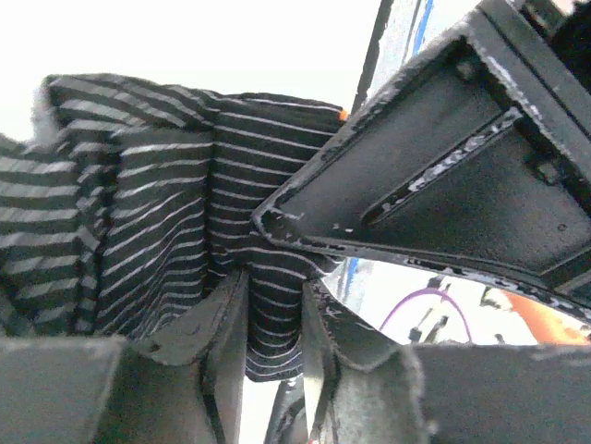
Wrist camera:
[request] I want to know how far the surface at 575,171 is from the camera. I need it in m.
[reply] Maybe 0.088 m.
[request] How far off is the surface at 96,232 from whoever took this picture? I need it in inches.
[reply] It's about 4.0 in away.
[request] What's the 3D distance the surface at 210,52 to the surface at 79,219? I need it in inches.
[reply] My estimate is 2.7 in.
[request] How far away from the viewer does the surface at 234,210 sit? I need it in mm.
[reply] Close to 124 mm.
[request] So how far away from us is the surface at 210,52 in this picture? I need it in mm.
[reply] I'd say 130 mm.
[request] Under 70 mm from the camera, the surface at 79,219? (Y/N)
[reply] N
